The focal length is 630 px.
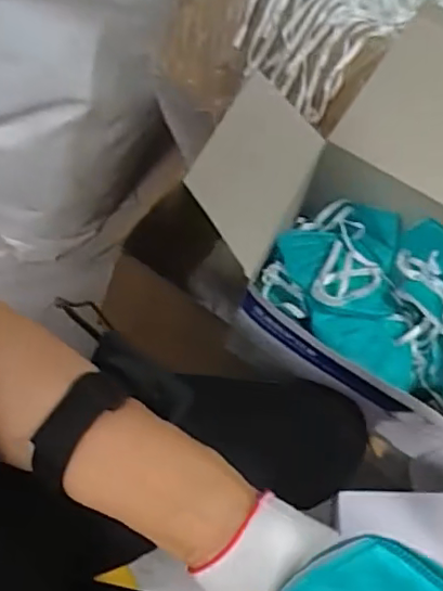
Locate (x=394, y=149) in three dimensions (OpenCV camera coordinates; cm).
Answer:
(23.0, -18.7, 84.2)

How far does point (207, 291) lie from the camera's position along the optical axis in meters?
1.088

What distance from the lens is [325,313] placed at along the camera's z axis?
2.121 ft

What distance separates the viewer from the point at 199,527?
32.5 centimetres

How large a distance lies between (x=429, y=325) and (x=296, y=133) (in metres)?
0.242

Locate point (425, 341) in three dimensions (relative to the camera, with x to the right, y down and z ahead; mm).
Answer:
(216, 51, 654)

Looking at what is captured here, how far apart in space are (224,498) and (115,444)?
67 millimetres

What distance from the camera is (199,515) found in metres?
0.326

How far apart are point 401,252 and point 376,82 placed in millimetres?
224

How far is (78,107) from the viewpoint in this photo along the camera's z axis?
0.939m

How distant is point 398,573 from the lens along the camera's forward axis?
0.235m

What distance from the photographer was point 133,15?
0.862 meters

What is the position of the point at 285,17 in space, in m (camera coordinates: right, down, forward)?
(0.075, -0.310, 0.750)

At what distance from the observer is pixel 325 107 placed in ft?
2.440

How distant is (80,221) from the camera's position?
1161 mm
